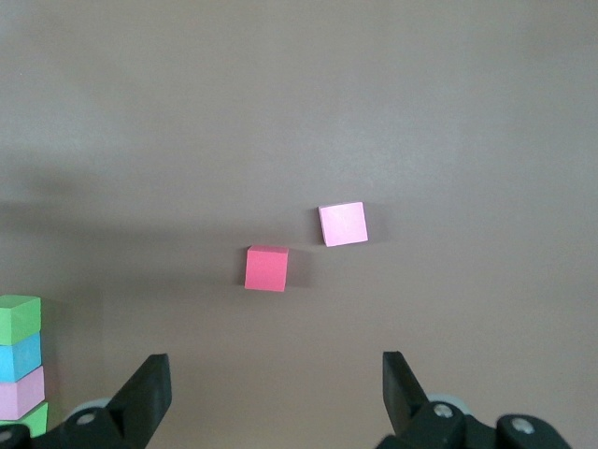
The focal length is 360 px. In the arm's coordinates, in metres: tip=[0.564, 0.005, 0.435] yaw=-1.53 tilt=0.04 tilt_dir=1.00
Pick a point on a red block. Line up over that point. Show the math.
Red block: at (268, 267)
Spot straight below the gripper: (301, 238)
Offset right in the image ~ -0.049 m
Offset up in the image ~ -0.037 m
Image right, in the arm's axes = (cos(yaw), sin(yaw)) = (cos(-1.53), sin(-1.53)) = (0.041, -0.999)
Image up, in the arm's axes = (-sin(yaw), cos(yaw)) = (0.999, 0.041)
Move = offset right * image right + offset up * image up = -0.049 * (0.041, -0.999) + (-0.037) * (0.999, 0.041) = (-0.039, 0.047) m
Target = tip + move = (0.564, 0.005) + (-0.039, 0.047) = (0.525, 0.052) m
Distance to move = sqrt((-0.039)**2 + 0.047**2) = 0.061 m
Already lined up (within 0.02 m)? 0.061 >= 0.02, so no
